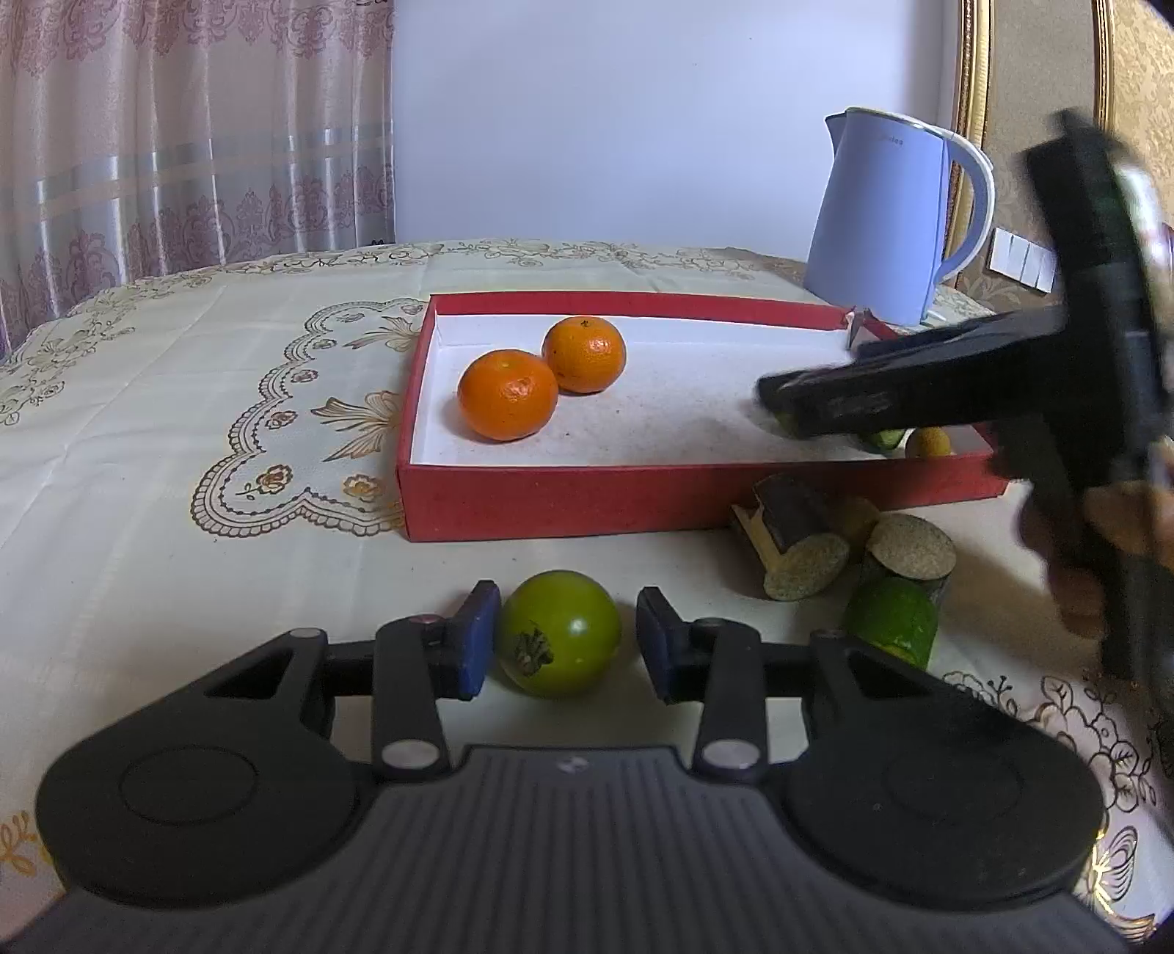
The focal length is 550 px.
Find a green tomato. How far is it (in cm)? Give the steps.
Location: (556, 641)
Edges: (507, 600), (607, 667)
Size in pixels = √((607 − 507)² + (667 − 600)²) = 120 px
Real size ≈ 3.1 cm
Distance from the camera = focal length × real size / size in pixels = 550 × 3.1 / 120 = 14.2 cm
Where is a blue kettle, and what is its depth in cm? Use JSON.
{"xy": [878, 240], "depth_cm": 47.2}
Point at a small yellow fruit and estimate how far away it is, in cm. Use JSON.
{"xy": [927, 442], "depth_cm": 24.4}
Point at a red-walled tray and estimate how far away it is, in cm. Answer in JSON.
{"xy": [674, 442], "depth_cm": 25.9}
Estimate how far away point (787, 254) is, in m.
1.073
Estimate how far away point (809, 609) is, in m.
0.176
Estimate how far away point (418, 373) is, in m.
0.237
